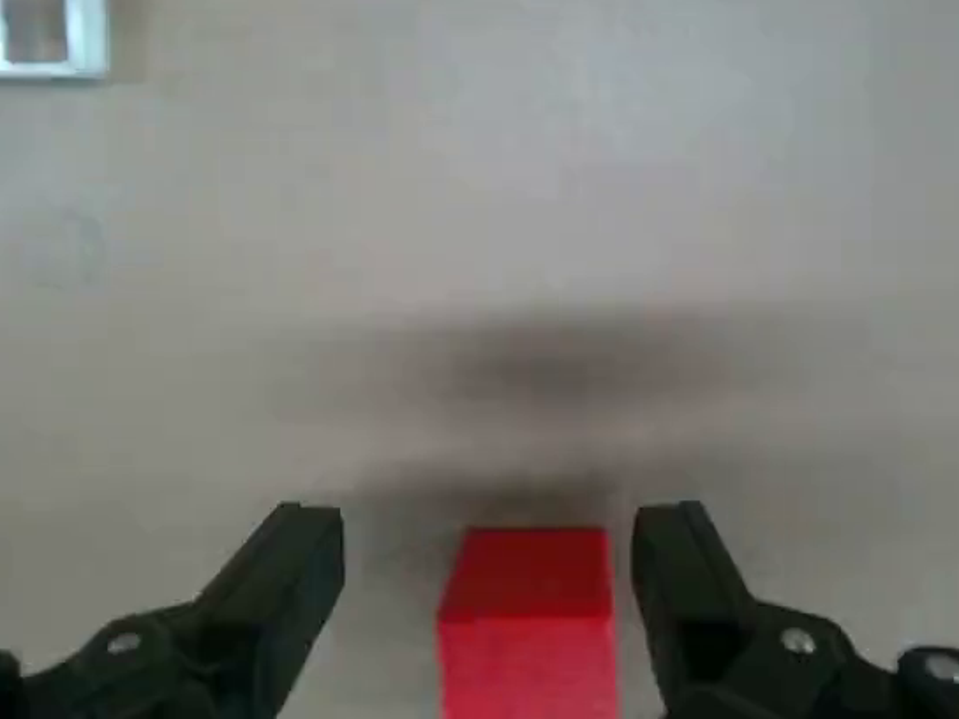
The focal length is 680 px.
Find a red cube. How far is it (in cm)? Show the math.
Location: (527, 633)
Endpoints: (438, 622), (614, 622)
Size in the image = 614 - 438 = 176 px
Real size ~ 4.6 cm
Distance from the camera = focal length * real size / size in the image = 680 * 4.6 / 176 = 17.8 cm
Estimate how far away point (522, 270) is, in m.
0.221
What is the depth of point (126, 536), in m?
0.239
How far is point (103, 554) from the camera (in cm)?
24.0
